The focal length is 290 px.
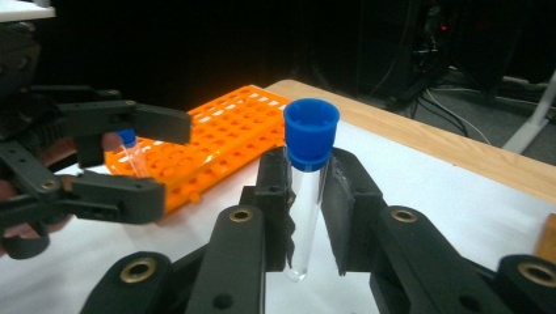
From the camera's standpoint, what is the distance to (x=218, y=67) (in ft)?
4.28

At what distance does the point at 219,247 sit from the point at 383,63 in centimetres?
155.3

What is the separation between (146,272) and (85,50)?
101.9cm

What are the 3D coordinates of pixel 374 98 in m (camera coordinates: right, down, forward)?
(0.539, -0.323, 1.584)

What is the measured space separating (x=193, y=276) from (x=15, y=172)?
130 mm

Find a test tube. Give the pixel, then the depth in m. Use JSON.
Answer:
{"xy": [308, 196], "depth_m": 0.084}

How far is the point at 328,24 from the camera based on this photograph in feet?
4.64

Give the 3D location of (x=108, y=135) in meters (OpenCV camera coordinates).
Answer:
(-0.121, -0.015, 0.202)

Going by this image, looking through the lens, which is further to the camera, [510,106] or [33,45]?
[510,106]

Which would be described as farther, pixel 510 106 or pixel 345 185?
pixel 510 106

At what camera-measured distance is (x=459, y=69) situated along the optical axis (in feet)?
5.60

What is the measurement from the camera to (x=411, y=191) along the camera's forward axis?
0.31 metres

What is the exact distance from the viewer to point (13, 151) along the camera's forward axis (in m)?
0.14

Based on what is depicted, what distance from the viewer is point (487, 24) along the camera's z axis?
4.658ft

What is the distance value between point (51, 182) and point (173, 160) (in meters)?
0.19

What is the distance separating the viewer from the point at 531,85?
1.68m

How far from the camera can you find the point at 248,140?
349mm

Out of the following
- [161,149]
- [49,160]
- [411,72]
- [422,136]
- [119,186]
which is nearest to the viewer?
[119,186]
